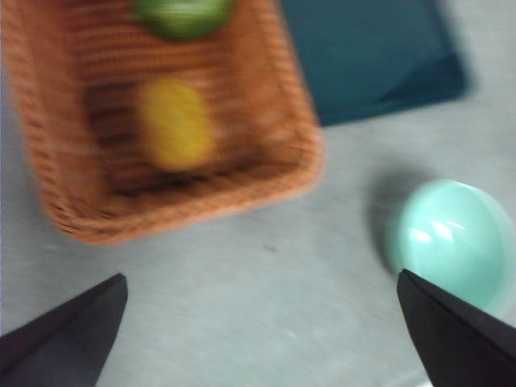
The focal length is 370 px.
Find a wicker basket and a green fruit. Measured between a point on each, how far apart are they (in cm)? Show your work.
Wicker basket: pixel (77, 56), depth ≈ 29.2 cm
Green fruit: pixel (172, 19), depth ≈ 28.2 cm
Gap across the image ≈ 8.2 cm
Depth gap = 29.2 − 28.2 = 1.0 cm
Distance = √(gap across the image² + depth gap²) = √(8.2² + 1.0²) = 8.3 cm
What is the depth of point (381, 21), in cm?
40.5
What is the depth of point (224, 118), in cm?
32.3
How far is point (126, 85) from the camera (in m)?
0.301
